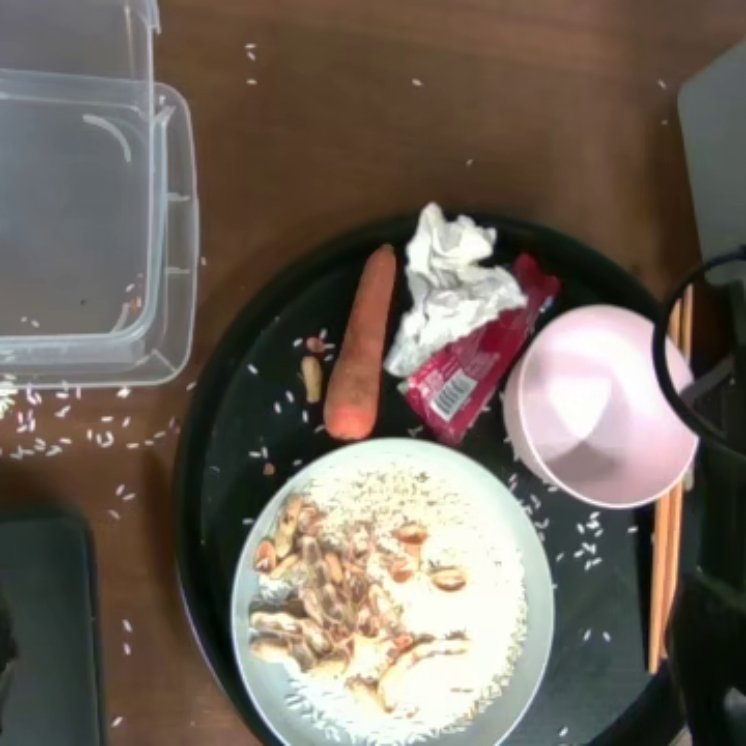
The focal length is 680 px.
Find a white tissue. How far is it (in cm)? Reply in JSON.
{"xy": [463, 291], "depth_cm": 41.5}
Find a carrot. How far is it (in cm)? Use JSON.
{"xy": [353, 384], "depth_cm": 38.6}
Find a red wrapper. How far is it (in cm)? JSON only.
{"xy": [454, 382], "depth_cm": 42.0}
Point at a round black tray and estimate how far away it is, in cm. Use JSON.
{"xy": [601, 701], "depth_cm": 41.0}
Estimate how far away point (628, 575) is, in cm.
42.9
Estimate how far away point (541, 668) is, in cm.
38.7
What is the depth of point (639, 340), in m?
0.42
